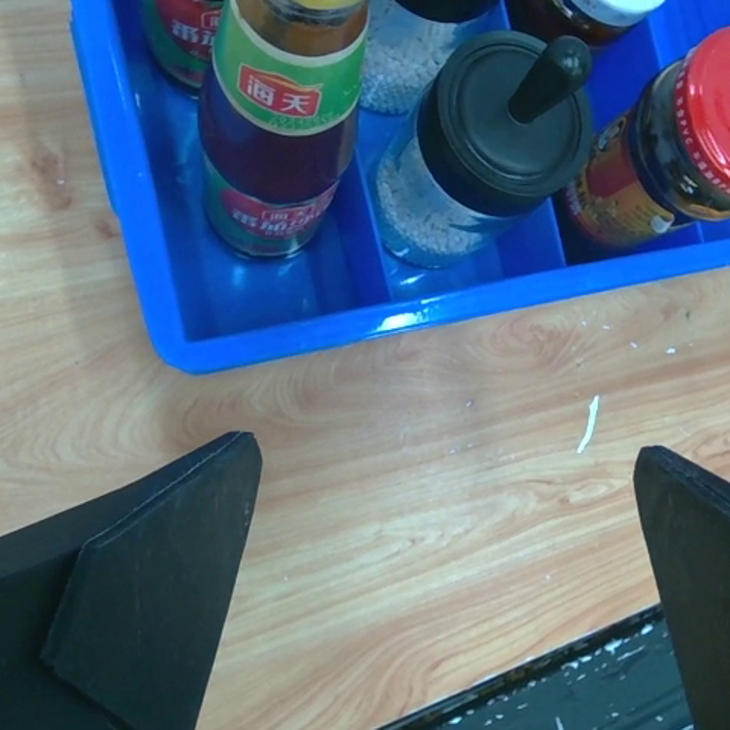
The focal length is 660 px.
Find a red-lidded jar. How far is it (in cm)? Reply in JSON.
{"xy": [710, 151], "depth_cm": 22.9}
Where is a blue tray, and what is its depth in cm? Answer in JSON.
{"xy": [234, 311], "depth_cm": 30.1}
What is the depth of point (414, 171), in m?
0.252
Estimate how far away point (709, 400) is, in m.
0.397
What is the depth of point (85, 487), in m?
0.279
